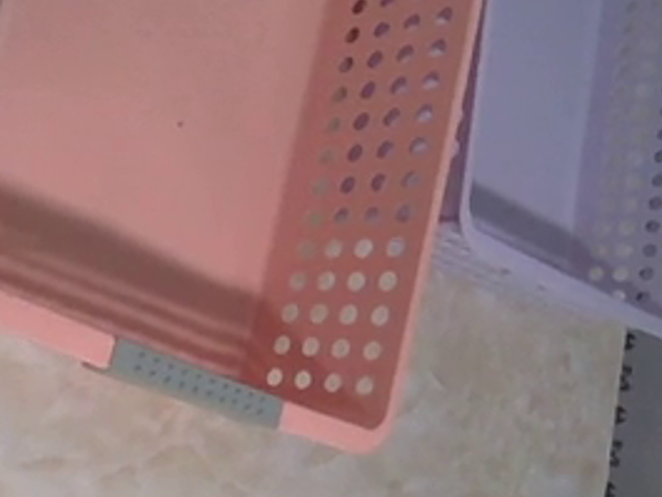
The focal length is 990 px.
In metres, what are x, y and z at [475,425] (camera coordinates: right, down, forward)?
(0.084, 0.105, 0.597)

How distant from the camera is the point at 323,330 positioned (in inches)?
16.77

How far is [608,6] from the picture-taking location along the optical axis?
2.336ft

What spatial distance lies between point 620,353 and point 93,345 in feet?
1.754

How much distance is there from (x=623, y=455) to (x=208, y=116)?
0.514 meters

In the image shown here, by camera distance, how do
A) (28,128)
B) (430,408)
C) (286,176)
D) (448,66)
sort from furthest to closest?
(430,408), (286,176), (448,66), (28,128)

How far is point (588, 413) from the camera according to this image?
2.313 ft

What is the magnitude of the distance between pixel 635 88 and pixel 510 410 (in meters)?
0.221

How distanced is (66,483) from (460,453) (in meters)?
0.280

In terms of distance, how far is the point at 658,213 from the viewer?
65.2 centimetres

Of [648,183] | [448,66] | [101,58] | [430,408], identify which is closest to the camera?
[101,58]

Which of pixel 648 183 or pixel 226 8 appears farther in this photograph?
pixel 648 183

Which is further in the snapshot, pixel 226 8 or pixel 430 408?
pixel 430 408

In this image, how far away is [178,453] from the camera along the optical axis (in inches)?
16.39

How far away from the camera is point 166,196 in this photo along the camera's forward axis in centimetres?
41.4

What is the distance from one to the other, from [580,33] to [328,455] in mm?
347

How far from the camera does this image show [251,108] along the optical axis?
45.4 centimetres

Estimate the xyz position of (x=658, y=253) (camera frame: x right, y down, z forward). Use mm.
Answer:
(194, 6, 645)

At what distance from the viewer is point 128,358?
0.293 metres

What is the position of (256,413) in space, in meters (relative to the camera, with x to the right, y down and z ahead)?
(-0.025, 0.056, 0.336)

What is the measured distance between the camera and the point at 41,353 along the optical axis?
0.364 meters

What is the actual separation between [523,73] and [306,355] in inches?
11.22
